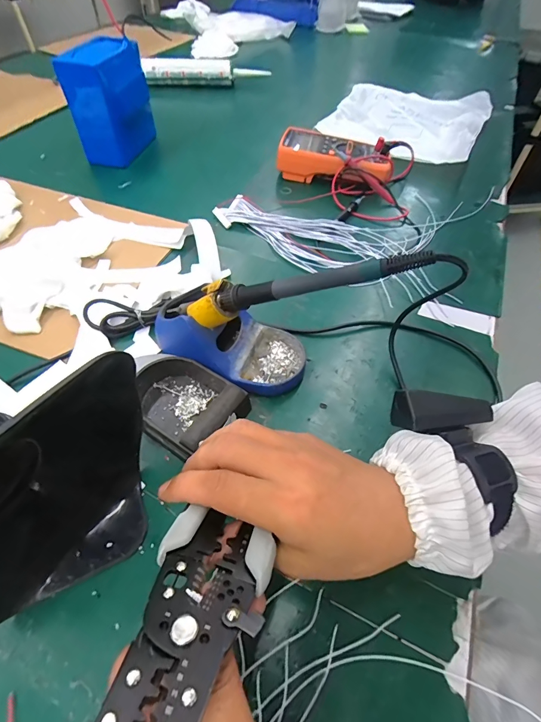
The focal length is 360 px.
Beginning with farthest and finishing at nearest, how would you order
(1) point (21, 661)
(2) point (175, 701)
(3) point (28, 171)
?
(3) point (28, 171) > (1) point (21, 661) > (2) point (175, 701)

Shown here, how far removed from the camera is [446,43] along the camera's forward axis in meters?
1.038

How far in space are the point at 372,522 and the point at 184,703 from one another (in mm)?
123

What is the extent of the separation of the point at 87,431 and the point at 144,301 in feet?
0.570

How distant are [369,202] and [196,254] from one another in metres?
0.305

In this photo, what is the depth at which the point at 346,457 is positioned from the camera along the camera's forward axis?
239mm

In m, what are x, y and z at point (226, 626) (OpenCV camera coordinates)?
(-0.019, 0.115, 0.155)

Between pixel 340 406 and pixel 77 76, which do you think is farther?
pixel 77 76

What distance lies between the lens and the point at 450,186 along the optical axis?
1.919 ft

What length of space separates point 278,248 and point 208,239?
0.321ft

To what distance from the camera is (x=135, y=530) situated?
27.8 cm

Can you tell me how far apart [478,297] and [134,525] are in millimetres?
447

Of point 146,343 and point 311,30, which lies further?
point 311,30

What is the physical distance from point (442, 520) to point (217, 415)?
0.591ft

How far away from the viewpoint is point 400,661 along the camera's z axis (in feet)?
0.761

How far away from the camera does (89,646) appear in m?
0.237

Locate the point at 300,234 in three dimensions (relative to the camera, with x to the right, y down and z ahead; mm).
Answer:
(43, -180, 506)

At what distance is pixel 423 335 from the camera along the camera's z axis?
402 millimetres

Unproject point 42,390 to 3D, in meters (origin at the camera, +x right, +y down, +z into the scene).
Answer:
(-0.223, 0.029, 0.347)

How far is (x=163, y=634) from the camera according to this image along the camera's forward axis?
0.147 metres

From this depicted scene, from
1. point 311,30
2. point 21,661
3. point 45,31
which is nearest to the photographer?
point 21,661

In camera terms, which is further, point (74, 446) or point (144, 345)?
point (144, 345)

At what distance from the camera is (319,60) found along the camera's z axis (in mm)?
1040
